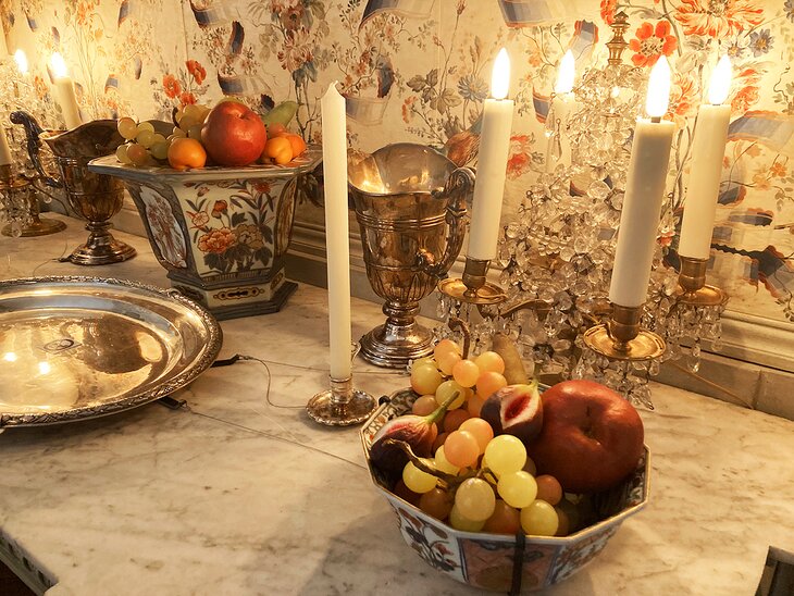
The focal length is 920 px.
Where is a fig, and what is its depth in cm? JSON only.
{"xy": [408, 434], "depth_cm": 64.6}
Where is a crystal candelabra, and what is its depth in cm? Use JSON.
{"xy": [583, 257], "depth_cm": 79.0}
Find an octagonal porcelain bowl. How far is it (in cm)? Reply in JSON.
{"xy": [503, 548], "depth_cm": 59.2}
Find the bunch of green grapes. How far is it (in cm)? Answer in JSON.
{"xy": [478, 455], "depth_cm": 61.6}
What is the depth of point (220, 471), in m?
0.772
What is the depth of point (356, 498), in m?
0.740
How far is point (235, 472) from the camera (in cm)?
77.1
